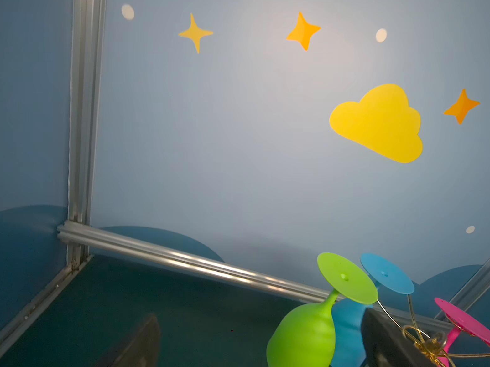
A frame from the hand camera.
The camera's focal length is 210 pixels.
Looking through the camera, the green goblet located at x=301, y=341 is about 263 mm away.
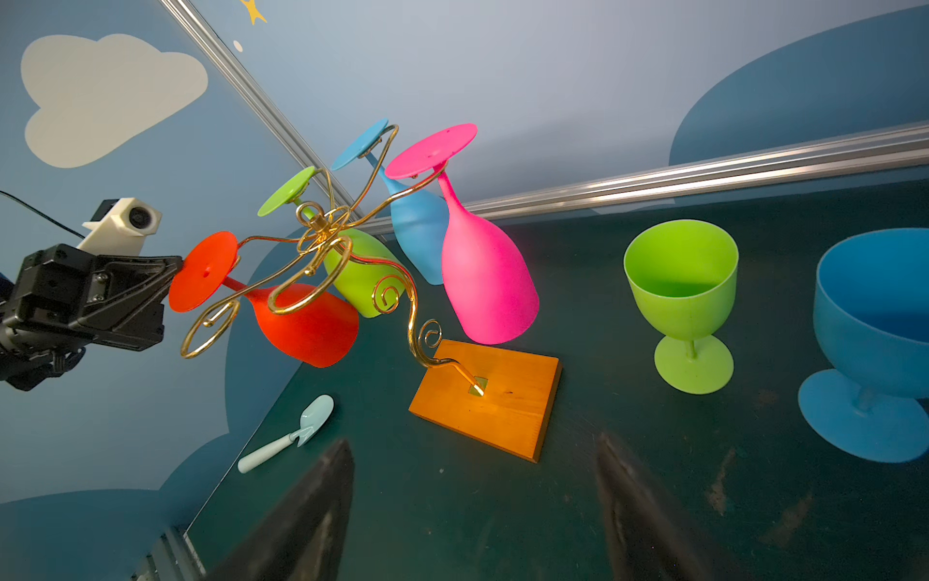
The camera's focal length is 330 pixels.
Looking through the camera, the green goblet located at x=682, y=257 is about 316 mm away.
